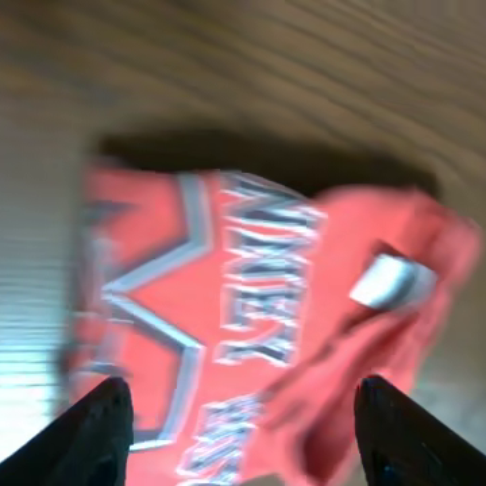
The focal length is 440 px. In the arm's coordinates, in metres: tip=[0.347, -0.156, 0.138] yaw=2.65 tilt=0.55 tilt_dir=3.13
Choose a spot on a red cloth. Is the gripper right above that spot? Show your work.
Red cloth: at (222, 267)
Spot straight below the gripper: (123, 275)
Gap right in the image ≈ 0.043 m
Gap up in the image ≈ 0.000 m
Image right, in the arm's axes = (cos(yaw), sin(yaw)) = (cos(2.65), sin(2.65)) = (-0.882, 0.472)
Image up, in the arm's axes = (-sin(yaw), cos(yaw)) = (-0.472, -0.882)
Move = gap right × image right + gap up × image up = 0.043 × (-0.882, 0.472) + 0.000 × (-0.472, -0.882) = (-0.038, 0.020) m
New position = tip + move = (0.347, -0.156) + (-0.038, 0.020) = (0.309, -0.136) m
Distance to move = √((-0.038)² + 0.020²) = 0.043 m
Lined up (within 0.02 m)? 0.043 ≥ 0.02, so no
